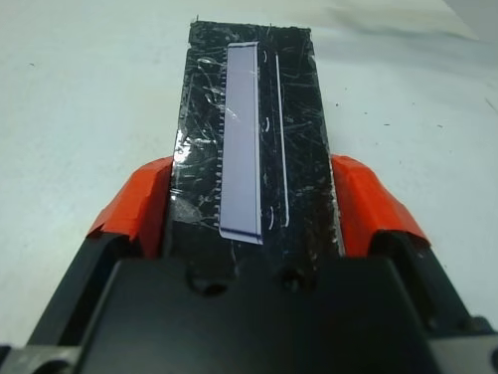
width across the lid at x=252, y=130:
5.9 cm
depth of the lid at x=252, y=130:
11.8 cm
